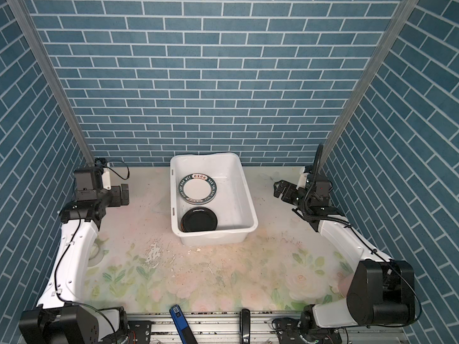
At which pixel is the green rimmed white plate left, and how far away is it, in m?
(196, 188), 1.117 m
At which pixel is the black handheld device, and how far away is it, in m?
(245, 315), 0.750 m
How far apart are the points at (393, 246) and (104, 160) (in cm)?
98.2
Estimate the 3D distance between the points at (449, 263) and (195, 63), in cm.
97.5
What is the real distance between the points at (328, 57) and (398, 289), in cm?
79.2
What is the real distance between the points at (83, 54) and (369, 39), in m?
1.017
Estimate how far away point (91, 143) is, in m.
1.145
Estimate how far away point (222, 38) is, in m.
0.798
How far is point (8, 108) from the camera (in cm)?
69.6
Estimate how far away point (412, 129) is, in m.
0.721
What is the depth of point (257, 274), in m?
0.880
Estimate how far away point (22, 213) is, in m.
0.752
